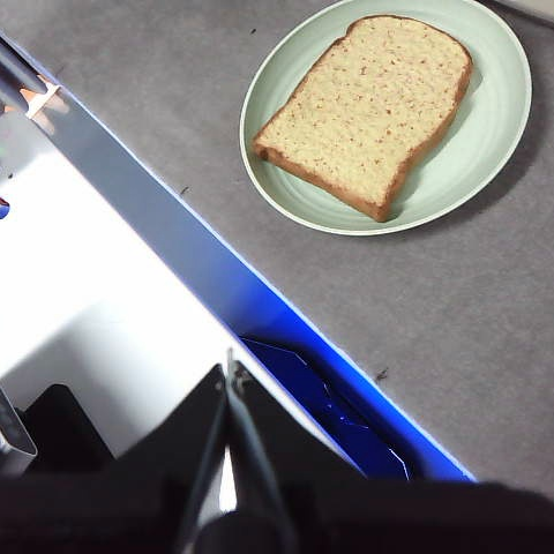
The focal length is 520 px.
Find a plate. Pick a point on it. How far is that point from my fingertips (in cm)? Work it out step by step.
Where the fingertips would meet: pixel (229, 375), depth ≈ 13.4 cm
Plate: pixel (498, 115), depth ≈ 35.3 cm
Forward = object depth − fingertip depth = 35.3 − 13.4 = 21.9 cm
Right of the fingertips ≈ 18.1 cm
Down from the fingertips ≈ -13.4 cm
Distance = √(forward² + right² + down²) = √(21.9² + 18.1² + (-13.4)²) = 31.4 cm
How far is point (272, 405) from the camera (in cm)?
10.5
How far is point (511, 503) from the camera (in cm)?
5.6
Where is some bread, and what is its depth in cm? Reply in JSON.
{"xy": [367, 110], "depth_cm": 37.1}
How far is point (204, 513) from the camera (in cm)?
9.3
